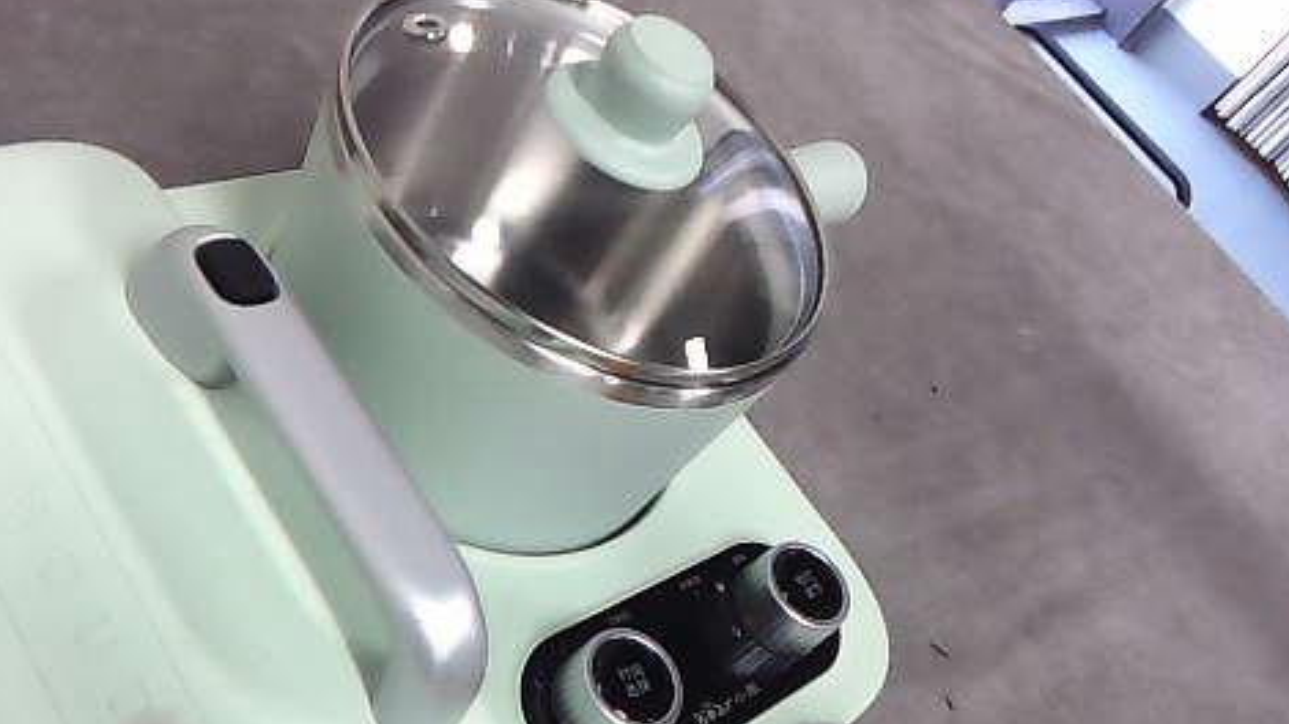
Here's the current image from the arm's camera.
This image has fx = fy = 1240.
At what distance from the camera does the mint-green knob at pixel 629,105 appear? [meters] I'd estimate 0.328 meters.
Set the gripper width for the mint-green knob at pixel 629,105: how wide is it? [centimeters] I'd put it at 4.1 centimeters.
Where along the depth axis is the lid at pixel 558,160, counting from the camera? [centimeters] It's roughly 33.4 centimeters from the lens.
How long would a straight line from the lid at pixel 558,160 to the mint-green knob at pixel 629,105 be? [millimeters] 23 millimeters
